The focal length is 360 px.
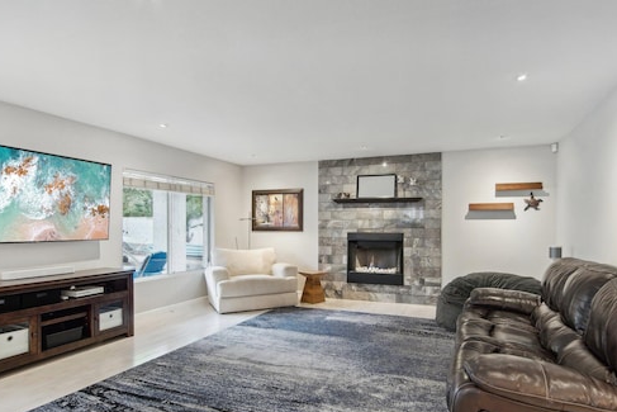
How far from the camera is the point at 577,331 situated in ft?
6.73

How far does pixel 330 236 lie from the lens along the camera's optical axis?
253 inches

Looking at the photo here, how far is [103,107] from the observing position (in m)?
3.75

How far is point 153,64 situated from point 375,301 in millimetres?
4735

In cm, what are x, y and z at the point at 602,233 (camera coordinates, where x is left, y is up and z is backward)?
(-273, -26, -322)

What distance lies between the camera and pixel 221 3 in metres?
2.01

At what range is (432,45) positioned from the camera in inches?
93.2

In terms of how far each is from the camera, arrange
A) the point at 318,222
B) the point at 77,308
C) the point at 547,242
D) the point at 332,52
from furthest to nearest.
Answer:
the point at 318,222
the point at 547,242
the point at 77,308
the point at 332,52

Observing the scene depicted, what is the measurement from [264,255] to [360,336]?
2529 millimetres

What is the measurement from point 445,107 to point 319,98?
124 cm

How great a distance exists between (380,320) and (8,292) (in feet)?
12.7

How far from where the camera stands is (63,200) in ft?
13.2

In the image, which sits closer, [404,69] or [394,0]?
[394,0]

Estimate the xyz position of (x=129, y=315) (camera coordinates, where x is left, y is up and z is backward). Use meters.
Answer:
(1.99, -1.23, -4.12)

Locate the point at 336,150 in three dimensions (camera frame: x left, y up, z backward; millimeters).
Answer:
(-444, 846, -5656)

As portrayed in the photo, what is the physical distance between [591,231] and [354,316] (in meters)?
2.92

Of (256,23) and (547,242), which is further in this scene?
(547,242)

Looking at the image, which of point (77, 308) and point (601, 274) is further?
point (77, 308)

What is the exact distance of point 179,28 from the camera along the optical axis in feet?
7.50

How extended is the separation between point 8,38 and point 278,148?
11.4 feet

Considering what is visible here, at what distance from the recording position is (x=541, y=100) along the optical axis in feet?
10.9

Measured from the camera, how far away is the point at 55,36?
2.39 m

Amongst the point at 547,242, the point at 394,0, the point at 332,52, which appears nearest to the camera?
the point at 394,0
